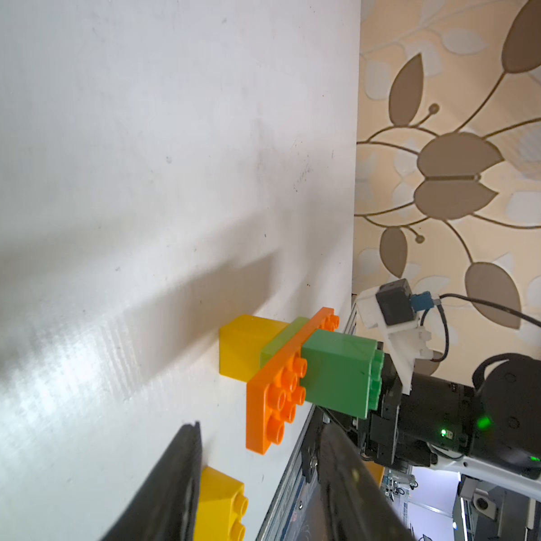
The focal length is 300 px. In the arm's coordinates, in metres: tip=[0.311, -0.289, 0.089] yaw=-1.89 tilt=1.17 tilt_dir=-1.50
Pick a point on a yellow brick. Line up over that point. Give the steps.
Yellow brick: pixel (243, 336)
Spot straight below the gripper: (105, 391)
Offset right in the image ≈ 0.082 m
Offset up in the image ≈ 0.000 m
Image right, in the arm's axes = (cos(yaw), sin(yaw)) = (cos(-1.89), sin(-1.89)) = (-0.314, -0.949)
Image up, in the arm's axes = (-sin(yaw), cos(yaw)) = (0.949, -0.314)
Move = offset right * image right + offset up * image up = 0.082 * (-0.314, -0.949) + 0.000 * (0.949, -0.314) = (-0.026, -0.078) m
Target = tip + move = (0.311, -0.289) + (-0.026, -0.078) = (0.285, -0.367) m
Length of the move = sqrt((-0.026)^2 + (-0.078)^2) = 0.082 m
Lined up already (within 0.02 m)? 0.082 >= 0.02, so no
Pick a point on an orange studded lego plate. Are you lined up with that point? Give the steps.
Orange studded lego plate: pixel (273, 389)
Spot straight below the gripper: (105, 391)
Offset right in the image ≈ 0.039 m
Offset up in the image ≈ -0.005 m
Image right, in the arm's axes = (cos(yaw), sin(yaw)) = (cos(-1.89), sin(-1.89)) = (-0.314, -0.949)
Image up, in the arm's axes = (-sin(yaw), cos(yaw)) = (0.949, -0.314)
Move = offset right * image right + offset up * image up = 0.039 * (-0.314, -0.949) + (-0.005) * (0.949, -0.314) = (-0.017, -0.035) m
Target = tip + move = (0.311, -0.289) + (-0.017, -0.035) = (0.294, -0.324) m
Length of the move = sqrt((-0.017)^2 + (-0.035)^2) = 0.039 m
Lined up (within 0.02 m)? 0.039 >= 0.02, so no
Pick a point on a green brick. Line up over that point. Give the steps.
Green brick: pixel (340, 382)
Spot straight below the gripper: (105, 391)
Offset right in the image ≈ 0.077 m
Offset up in the image ≈ -0.014 m, after correcting for the viewing angle (in raw pixels, the point is above the landing spot)
Image right, in the arm's axes = (cos(yaw), sin(yaw)) = (cos(-1.89), sin(-1.89)) = (-0.314, -0.949)
Image up, in the arm's axes = (-sin(yaw), cos(yaw)) = (0.949, -0.314)
Move = offset right * image right + offset up * image up = 0.077 * (-0.314, -0.949) + (-0.014) * (0.949, -0.314) = (-0.037, -0.069) m
Target = tip + move = (0.311, -0.289) + (-0.037, -0.069) = (0.274, -0.358) m
Length of the move = sqrt((-0.037)^2 + (-0.069)^2) = 0.078 m
Lined up already (within 0.02 m)? 0.078 >= 0.02, so no
